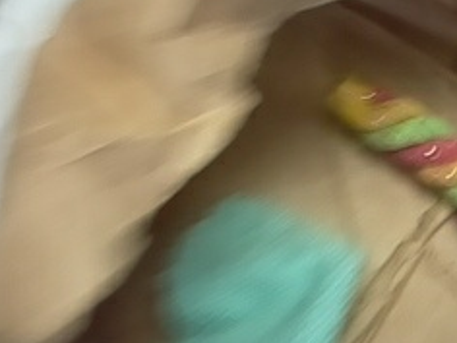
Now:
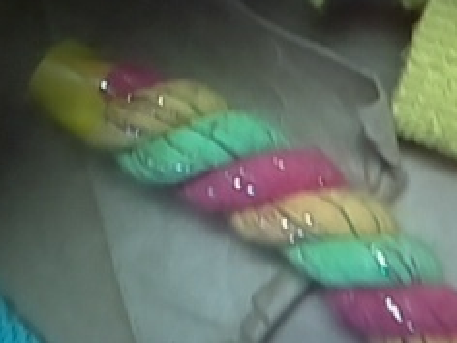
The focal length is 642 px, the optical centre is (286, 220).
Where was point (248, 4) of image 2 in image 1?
[425, 57]
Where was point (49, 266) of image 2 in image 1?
[302, 192]
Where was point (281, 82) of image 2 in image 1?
[442, 101]
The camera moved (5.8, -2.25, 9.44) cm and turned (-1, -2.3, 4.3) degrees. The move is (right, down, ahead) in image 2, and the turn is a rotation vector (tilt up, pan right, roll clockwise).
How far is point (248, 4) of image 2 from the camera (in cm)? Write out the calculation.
Match in image 1: (425, 57)
Lens distortion: small
Without the rotation = (425, 57) rotated by (1, 2.3, -4.3) degrees = (440, 32)
Shift in x = 440 − 248 = 192 px
Pixels from centre = 440 − 286 = 154 px
Depth = (focal length × move right − pixels from centre × move ahead) ÷ shift = (642 × 5.8 − 154 × 9.44) ÷ 192 = (3723.6 − 1453.76) ÷ 192 = 2269.84 ÷ 192 = 11.8 cm
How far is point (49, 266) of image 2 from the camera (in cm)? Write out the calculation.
Match in image 1: (302, 192)
Lens distortion: small
Without the rotation = (302, 192) rotated by (1, 2.3, -4.3) degrees = (325, 179)
Shift in x = 325 − 49 = 276 px
Pixels from centre = 325 − 286 = 39 px
Depth = (focal length × move right − pixels from centre × move ahead) ÷ shift = (642 × 5.8 − 39 × 9.44) ÷ 276 = (3723.6 − 368.16) ÷ 276 = 3355.44 ÷ 276 = 12.2 cm
